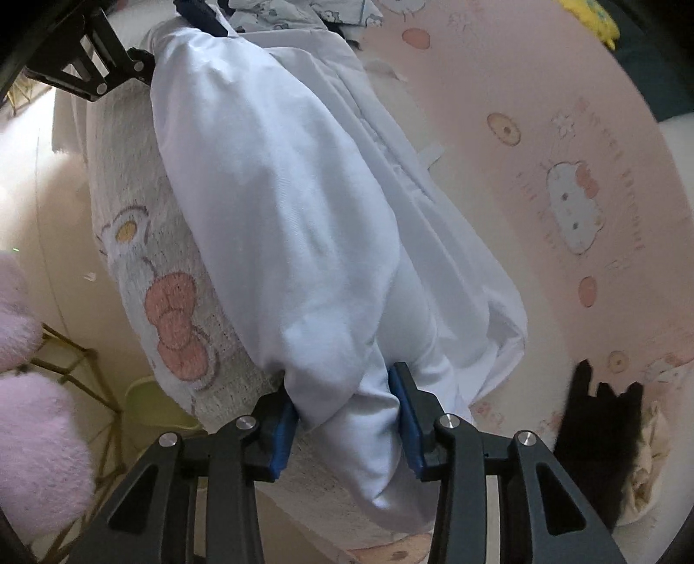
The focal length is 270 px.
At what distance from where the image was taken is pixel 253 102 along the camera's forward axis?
3.10 inches

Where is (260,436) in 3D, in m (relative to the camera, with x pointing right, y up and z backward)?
(-0.026, -0.042, -0.070)

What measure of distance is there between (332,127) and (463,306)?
123 millimetres

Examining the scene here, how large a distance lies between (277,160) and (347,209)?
0.100 ft

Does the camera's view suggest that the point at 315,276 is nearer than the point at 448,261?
Yes

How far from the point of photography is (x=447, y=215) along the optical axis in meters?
0.17

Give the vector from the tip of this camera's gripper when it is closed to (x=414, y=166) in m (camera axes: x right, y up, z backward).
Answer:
(0.049, 0.133, -0.048)

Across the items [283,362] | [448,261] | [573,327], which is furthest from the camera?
[573,327]

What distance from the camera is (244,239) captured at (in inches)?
3.29

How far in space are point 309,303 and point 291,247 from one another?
0.02 m

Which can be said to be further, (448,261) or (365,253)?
(448,261)

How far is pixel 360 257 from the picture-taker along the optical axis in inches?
3.64

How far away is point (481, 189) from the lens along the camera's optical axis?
0.27 meters

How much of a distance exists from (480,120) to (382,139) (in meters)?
0.23

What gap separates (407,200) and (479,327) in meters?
0.09

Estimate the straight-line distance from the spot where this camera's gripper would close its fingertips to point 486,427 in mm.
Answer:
156

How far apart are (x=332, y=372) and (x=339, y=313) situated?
0.02 metres

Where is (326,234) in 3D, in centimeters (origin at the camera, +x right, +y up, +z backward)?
(-0.7, 2.1, -8.9)

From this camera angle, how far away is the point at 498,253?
0.25 metres

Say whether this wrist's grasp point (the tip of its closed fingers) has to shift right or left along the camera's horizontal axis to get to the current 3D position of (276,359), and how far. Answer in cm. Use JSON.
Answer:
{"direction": "left", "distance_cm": 2.4}

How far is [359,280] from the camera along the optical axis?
0.09 meters

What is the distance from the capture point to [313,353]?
82mm

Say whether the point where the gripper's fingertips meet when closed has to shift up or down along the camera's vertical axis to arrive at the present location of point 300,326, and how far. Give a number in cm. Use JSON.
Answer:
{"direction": "up", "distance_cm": 2.7}

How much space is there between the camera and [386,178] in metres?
0.16

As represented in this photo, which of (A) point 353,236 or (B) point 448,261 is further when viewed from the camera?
(B) point 448,261

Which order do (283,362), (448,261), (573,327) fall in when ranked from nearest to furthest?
(283,362) < (448,261) < (573,327)

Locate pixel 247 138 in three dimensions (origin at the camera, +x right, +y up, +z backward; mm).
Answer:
(-35, 56, -78)
